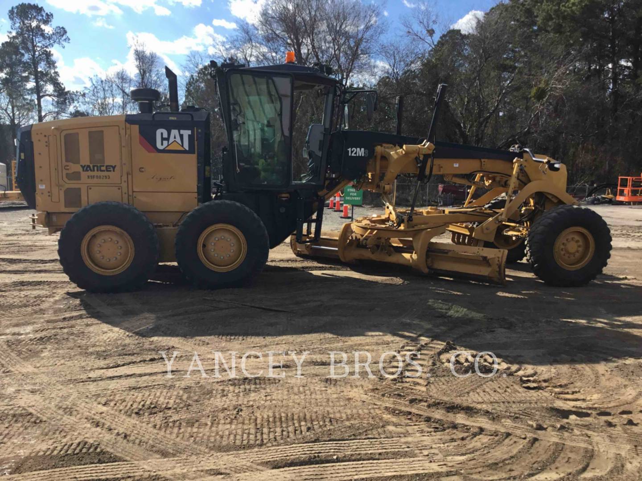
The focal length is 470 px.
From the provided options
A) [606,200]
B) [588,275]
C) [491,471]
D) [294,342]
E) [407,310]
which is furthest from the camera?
[606,200]

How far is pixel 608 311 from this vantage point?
5.88 metres

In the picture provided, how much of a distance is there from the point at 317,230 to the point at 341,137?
1711 mm

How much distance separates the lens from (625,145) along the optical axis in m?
33.7

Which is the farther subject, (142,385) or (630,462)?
(142,385)

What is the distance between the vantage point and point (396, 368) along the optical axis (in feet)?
13.3

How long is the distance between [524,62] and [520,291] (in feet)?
90.9

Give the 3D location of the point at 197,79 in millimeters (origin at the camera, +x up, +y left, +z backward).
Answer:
(10705, 8165, -31438)

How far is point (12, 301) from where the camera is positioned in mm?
5895

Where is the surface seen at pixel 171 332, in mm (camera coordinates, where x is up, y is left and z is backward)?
(-948, 1533, -4863)

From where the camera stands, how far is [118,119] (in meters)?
6.51

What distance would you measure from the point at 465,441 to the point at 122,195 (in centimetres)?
548

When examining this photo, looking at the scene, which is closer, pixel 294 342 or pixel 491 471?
pixel 491 471

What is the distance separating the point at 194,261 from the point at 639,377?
4992 millimetres

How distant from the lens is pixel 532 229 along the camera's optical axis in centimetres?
705

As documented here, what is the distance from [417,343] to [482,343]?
66 cm

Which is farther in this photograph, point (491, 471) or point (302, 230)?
point (302, 230)

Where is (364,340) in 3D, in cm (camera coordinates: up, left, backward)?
(-99, -42, -469)

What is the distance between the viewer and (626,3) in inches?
1261

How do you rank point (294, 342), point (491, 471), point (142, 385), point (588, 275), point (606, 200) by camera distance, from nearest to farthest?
point (491, 471) → point (142, 385) → point (294, 342) → point (588, 275) → point (606, 200)

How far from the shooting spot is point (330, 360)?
4.21 metres

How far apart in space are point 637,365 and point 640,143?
36.5 metres

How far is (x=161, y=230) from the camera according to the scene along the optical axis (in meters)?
6.58
